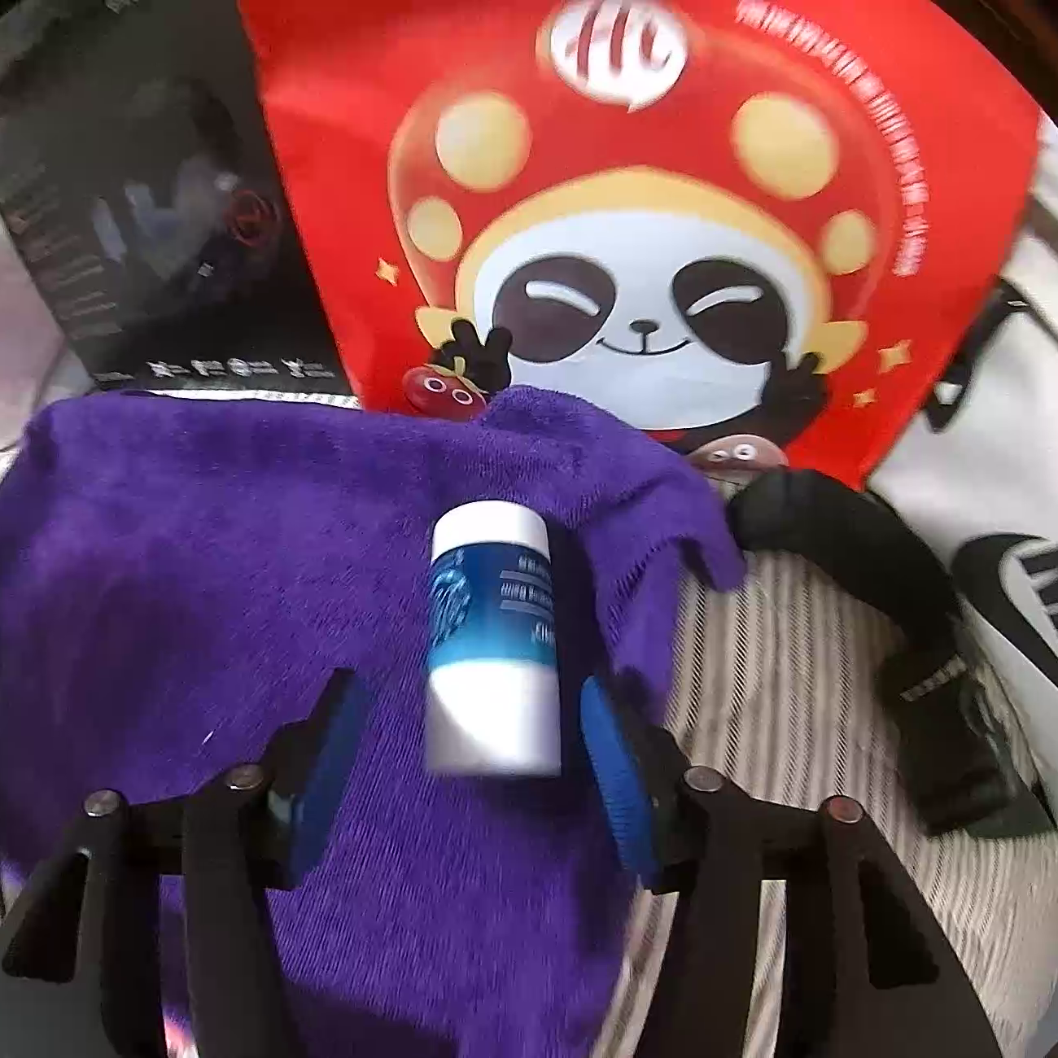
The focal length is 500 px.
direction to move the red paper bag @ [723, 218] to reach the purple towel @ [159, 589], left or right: left
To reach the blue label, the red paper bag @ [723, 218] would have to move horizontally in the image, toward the left.
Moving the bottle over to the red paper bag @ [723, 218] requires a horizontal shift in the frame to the right.
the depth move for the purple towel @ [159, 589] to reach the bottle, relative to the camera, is closer
